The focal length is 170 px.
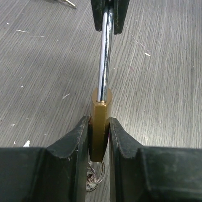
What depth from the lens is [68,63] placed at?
8.05 inches

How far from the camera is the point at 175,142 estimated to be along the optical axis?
0.578 ft

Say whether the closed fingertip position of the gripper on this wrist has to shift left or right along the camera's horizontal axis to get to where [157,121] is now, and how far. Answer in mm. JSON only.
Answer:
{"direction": "right", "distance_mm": 67}

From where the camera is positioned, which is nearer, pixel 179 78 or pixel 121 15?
pixel 121 15

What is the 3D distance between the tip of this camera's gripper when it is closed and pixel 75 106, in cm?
4.2

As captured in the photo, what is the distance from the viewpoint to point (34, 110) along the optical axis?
174 millimetres

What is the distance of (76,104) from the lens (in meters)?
0.182

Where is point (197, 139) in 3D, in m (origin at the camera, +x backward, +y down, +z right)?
(-0.180, 0.043, 0.106)

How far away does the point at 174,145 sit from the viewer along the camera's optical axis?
6.88 inches

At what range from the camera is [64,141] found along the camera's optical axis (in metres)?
0.087

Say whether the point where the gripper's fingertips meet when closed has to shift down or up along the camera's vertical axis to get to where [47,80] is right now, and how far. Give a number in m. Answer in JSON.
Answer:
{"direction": "up", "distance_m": 0.041}

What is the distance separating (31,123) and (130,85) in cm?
11.9

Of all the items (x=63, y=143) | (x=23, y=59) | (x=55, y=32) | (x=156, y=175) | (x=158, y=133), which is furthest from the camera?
(x=55, y=32)

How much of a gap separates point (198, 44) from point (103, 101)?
21.5 cm

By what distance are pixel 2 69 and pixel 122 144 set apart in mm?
176

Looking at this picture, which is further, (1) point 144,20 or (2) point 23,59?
(1) point 144,20

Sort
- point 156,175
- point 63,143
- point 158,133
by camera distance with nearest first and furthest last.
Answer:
point 156,175 → point 63,143 → point 158,133

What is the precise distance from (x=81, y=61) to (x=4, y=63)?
9.1 cm

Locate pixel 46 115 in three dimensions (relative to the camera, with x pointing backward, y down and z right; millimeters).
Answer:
(-173, 15, -57)

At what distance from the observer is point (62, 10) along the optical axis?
0.801 feet

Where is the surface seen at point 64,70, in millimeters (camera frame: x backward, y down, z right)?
(-199, -36, -44)

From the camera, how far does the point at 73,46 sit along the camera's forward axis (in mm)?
217

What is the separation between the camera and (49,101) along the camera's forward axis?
18.1cm

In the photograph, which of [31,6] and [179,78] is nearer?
[179,78]

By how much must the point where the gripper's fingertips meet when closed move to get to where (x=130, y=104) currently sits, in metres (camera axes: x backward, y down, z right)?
(-0.040, -0.014, 0.036)

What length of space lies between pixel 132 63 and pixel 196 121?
104mm

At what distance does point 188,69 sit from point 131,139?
17.7cm
